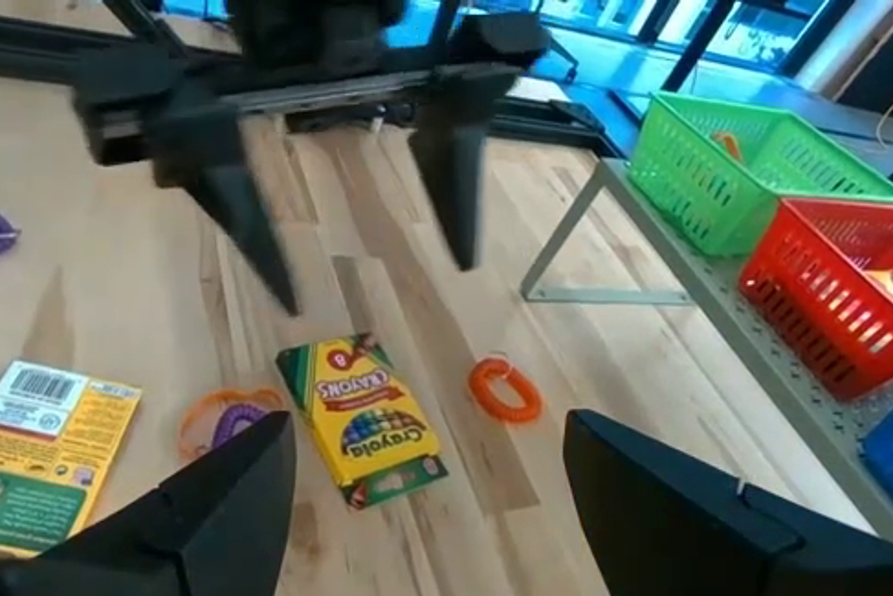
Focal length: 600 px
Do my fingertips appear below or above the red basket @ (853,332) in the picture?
Below
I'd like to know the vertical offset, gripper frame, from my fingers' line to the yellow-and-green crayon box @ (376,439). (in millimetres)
Down: 136 mm
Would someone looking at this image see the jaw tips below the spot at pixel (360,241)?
Yes
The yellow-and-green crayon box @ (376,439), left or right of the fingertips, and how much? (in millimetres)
Left: 18 mm
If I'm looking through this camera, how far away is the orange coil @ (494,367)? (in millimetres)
436 mm
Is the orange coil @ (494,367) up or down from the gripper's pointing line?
Down
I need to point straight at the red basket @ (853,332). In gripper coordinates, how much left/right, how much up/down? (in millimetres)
Right: 220 mm / down: 50 mm
